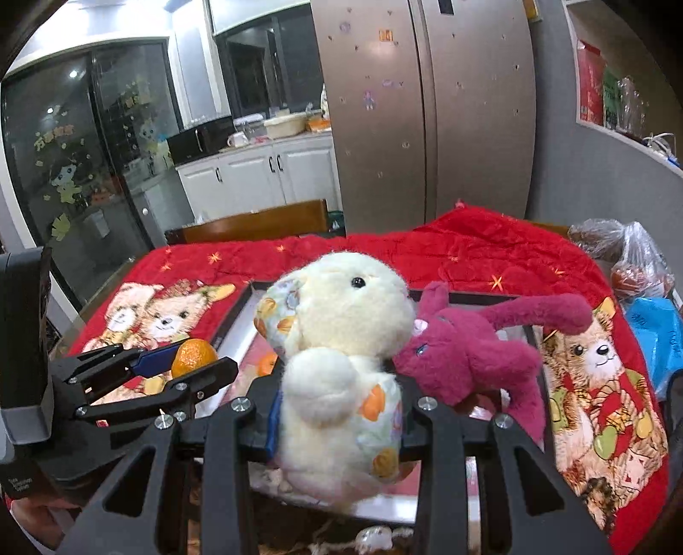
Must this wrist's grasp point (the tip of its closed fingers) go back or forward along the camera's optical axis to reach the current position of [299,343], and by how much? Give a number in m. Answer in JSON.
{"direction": "back", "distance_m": 0.032}

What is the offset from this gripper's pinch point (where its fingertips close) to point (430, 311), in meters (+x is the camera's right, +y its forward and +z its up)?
(0.077, 0.078, 0.015)

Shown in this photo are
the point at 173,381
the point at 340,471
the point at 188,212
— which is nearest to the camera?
the point at 340,471

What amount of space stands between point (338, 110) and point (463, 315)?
3.367 ft

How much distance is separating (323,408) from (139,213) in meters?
2.085

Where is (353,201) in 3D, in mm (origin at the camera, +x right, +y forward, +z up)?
(85, 1166, 387)

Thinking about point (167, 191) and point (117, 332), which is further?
point (167, 191)

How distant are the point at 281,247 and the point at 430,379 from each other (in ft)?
1.069

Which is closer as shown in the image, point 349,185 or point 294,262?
point 294,262

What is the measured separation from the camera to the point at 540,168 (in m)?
0.806

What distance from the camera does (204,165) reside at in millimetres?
1579

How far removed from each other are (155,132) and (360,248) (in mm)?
2116

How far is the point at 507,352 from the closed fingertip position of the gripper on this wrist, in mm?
103

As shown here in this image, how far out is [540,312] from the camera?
0.614 feet

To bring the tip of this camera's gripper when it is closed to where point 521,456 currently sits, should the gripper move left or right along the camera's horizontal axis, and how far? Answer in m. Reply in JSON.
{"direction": "right", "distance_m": 0.053}

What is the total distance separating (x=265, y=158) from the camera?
1.491 meters

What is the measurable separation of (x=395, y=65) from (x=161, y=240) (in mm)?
1996

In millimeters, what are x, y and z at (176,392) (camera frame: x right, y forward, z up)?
(-83, 111, -56)

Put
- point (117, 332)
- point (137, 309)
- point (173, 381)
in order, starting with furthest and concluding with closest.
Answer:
point (137, 309)
point (117, 332)
point (173, 381)

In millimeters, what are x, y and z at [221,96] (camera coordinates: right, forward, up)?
(-911, 1559, 1520)

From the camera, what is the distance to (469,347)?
156mm

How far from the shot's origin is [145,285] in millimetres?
408

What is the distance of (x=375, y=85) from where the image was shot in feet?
2.603

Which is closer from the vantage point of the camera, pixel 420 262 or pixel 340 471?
pixel 340 471

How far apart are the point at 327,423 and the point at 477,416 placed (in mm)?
174

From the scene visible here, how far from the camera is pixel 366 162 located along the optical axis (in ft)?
3.378

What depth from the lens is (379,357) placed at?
0.092 metres
